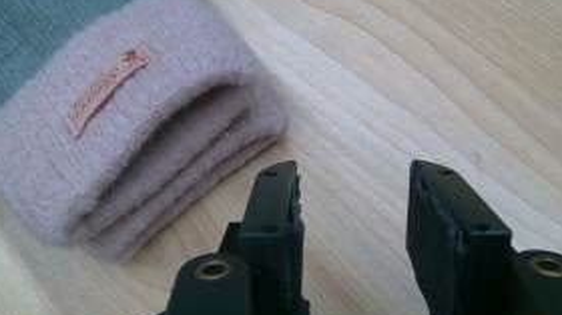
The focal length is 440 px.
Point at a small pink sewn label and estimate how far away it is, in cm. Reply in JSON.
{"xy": [137, 57], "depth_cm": 12.7}
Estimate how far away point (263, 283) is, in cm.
7.4
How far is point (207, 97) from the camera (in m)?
0.133
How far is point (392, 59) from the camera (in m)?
0.175
